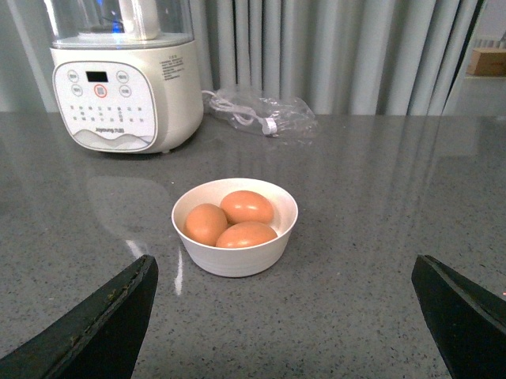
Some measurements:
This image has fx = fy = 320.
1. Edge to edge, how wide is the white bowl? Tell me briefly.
Looks like 0.111 m.
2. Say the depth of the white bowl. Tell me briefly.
About 0.266 m.
